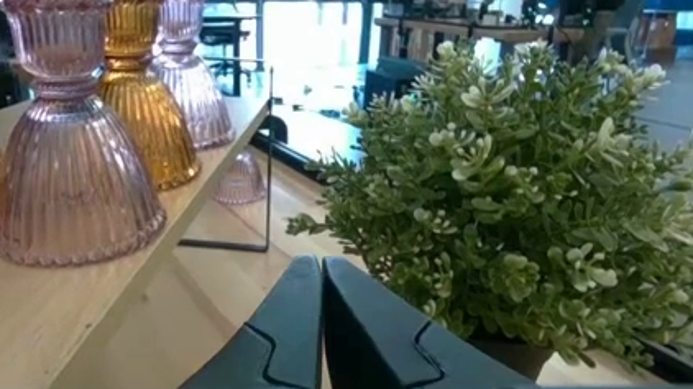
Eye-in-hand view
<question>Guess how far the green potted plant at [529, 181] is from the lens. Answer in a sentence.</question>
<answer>The camera is 22.5 centimeters from the green potted plant at [529, 181].</answer>
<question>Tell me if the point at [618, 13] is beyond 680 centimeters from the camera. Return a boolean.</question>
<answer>false</answer>
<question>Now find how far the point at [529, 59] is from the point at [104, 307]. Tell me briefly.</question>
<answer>roughly 22.0 centimeters</answer>
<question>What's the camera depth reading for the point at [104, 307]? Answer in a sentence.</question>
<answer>It's roughly 15.9 centimeters from the lens.</answer>
